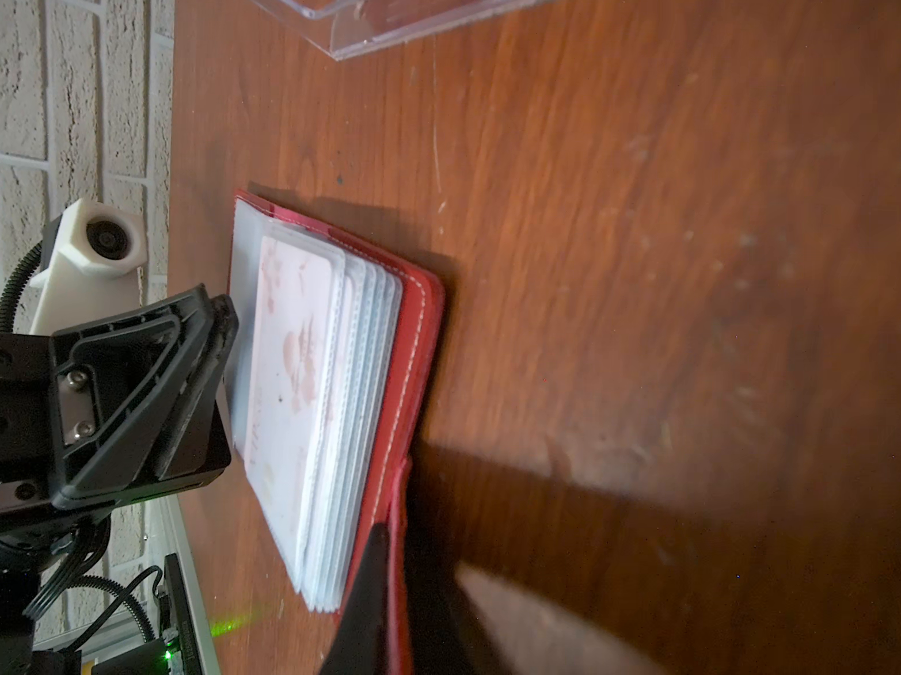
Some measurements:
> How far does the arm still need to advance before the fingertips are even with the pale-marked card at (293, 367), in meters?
0.035
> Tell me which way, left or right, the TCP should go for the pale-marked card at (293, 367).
left
